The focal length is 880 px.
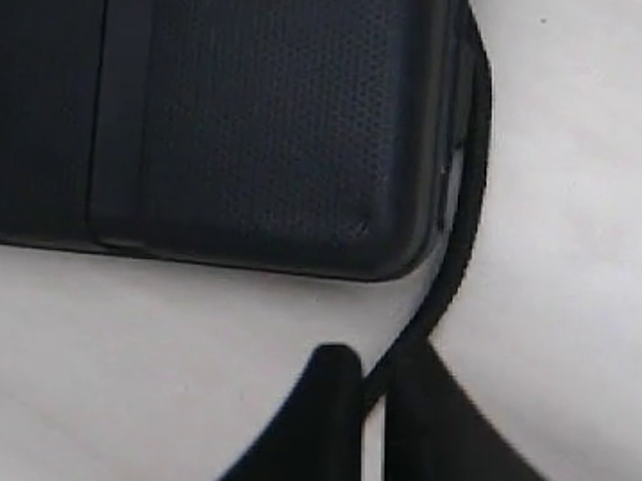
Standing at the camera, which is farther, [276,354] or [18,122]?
[276,354]

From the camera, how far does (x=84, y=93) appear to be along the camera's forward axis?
7.86 inches

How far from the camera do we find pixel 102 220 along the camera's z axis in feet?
0.65

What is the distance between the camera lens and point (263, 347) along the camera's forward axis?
0.25m

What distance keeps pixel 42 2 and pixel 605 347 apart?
0.533 feet

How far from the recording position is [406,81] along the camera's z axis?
18.6 cm

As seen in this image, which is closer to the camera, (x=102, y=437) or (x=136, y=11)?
(x=136, y=11)

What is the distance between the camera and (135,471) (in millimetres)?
257

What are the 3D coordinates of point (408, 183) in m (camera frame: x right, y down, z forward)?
(0.019, -0.012, 0.187)

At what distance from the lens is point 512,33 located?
23.8 centimetres

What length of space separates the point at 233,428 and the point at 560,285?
0.323 feet

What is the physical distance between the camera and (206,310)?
10.01 inches

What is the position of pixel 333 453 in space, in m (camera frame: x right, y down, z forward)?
(0.001, 0.021, 0.087)

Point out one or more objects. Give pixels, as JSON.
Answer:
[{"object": "rope", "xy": [476, 170]}]

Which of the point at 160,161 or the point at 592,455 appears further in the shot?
the point at 592,455

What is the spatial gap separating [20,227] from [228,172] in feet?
0.17

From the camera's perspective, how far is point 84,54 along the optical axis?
0.656 ft

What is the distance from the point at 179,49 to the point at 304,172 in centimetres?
4.0
